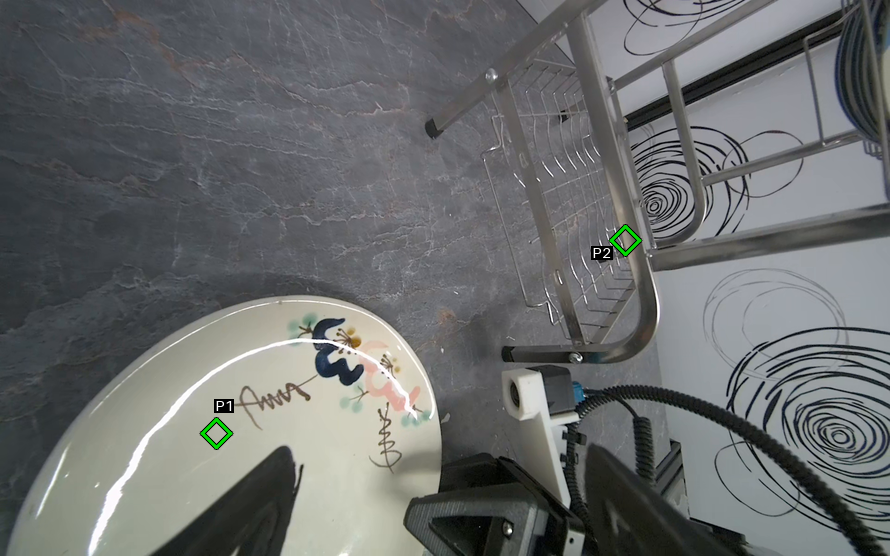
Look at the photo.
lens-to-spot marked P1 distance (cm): 15
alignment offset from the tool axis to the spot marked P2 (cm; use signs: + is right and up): [13, 2]
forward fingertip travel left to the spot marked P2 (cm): 14
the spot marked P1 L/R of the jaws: left
